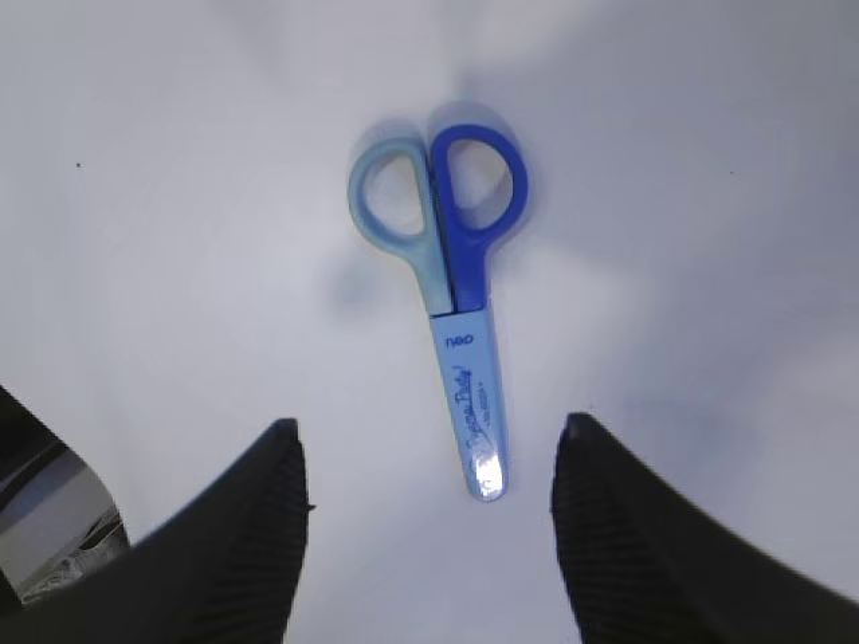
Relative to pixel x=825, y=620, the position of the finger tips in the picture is higher.
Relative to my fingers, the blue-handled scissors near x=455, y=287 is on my right.
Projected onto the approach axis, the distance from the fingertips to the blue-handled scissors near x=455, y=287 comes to 8.5 cm.
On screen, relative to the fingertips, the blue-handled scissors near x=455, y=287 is higher.
